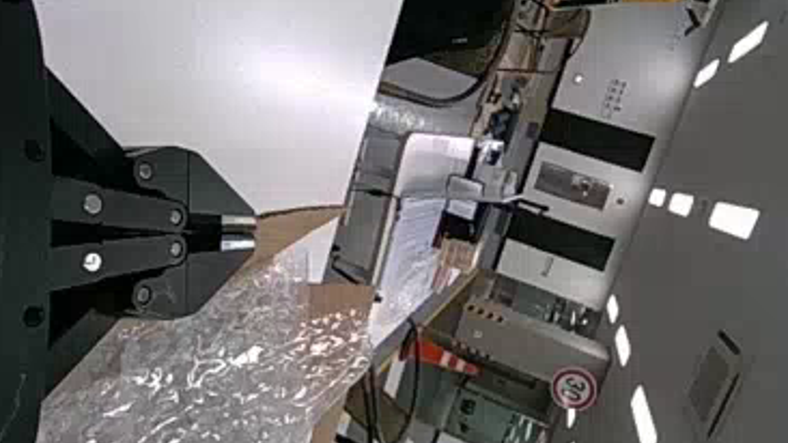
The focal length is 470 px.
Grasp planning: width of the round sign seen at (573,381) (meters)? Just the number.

0.45

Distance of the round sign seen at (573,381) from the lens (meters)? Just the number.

4.68

